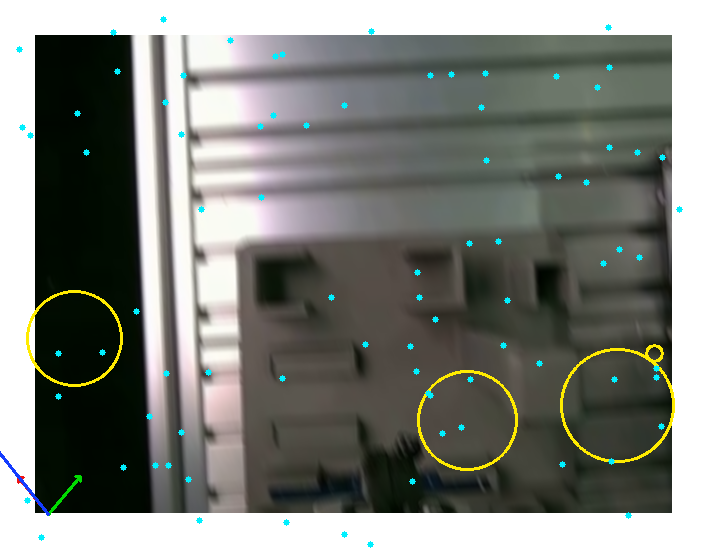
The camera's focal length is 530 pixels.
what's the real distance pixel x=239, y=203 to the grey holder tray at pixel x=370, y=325 Approx. 11.9 centimeters
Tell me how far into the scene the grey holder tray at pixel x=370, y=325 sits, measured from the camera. Approx. 34.4 centimeters
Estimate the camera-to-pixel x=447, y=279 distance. Approx. 32.7 centimeters
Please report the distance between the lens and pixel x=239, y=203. Approx. 35.2 centimeters
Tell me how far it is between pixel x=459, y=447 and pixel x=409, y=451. Approx. 20.0 centimeters
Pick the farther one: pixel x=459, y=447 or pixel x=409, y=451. Pixel x=459, y=447
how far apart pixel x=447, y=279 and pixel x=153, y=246 Approx. 19.4 centimeters
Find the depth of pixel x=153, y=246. Approx. 34.9 centimeters
